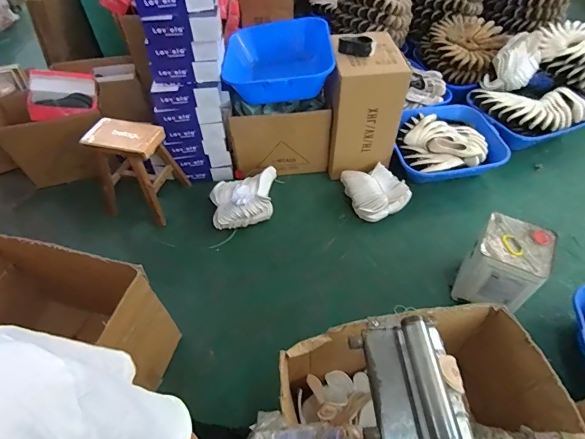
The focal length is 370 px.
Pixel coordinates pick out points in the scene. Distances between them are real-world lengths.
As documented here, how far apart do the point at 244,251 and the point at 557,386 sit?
50.52 inches

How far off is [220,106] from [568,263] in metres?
1.82

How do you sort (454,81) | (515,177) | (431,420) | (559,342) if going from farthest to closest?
1. (454,81)
2. (515,177)
3. (559,342)
4. (431,420)

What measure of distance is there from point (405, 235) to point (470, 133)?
765 mm

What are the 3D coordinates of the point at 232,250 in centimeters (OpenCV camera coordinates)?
(-29.6, 15.1, 182.1)

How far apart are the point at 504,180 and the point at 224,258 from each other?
5.314 ft

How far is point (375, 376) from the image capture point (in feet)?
1.77

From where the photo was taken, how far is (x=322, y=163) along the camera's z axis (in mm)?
2047

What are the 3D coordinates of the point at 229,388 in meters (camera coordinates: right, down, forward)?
(-0.263, 0.704, 1.552)

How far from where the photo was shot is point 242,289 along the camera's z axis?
5.700 ft

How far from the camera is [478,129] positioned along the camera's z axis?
2193mm

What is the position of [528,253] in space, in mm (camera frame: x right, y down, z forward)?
(850, 122, 1338)

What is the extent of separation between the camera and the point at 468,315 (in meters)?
1.05

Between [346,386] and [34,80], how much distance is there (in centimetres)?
213.0

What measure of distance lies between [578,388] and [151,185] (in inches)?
75.79

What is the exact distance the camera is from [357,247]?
5.869 feet

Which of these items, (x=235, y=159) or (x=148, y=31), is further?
(x=235, y=159)

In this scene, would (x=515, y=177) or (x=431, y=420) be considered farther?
(x=515, y=177)

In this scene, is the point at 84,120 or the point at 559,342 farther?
the point at 84,120

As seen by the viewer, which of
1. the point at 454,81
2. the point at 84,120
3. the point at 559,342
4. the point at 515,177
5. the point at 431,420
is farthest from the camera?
the point at 454,81

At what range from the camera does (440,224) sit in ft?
6.04

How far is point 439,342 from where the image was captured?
574mm

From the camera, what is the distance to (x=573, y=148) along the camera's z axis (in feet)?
7.26
